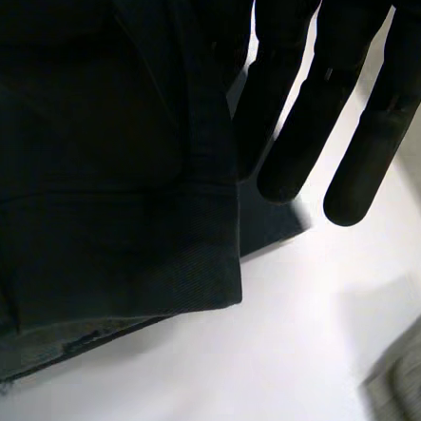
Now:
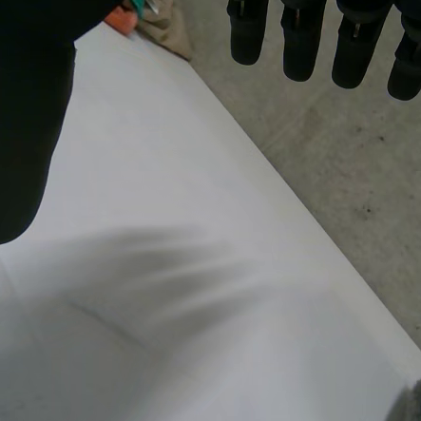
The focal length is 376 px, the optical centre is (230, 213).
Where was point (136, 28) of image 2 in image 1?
out of view
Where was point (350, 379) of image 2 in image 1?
[376, 296]
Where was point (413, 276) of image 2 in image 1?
out of view
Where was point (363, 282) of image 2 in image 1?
[419, 208]
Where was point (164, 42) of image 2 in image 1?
out of view
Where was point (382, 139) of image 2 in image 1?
out of view
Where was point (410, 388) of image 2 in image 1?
out of view
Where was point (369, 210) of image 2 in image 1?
out of view
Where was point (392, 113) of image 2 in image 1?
out of view
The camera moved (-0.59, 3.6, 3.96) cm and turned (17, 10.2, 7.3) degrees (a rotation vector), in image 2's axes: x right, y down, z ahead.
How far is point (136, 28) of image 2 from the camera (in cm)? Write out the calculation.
Same point in image 1: out of view, so can't triangulate
Depth ≈ 65.3 cm
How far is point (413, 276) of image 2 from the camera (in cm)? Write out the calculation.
Same point in image 1: out of view, so can't triangulate
Depth ≈ 57.9 cm
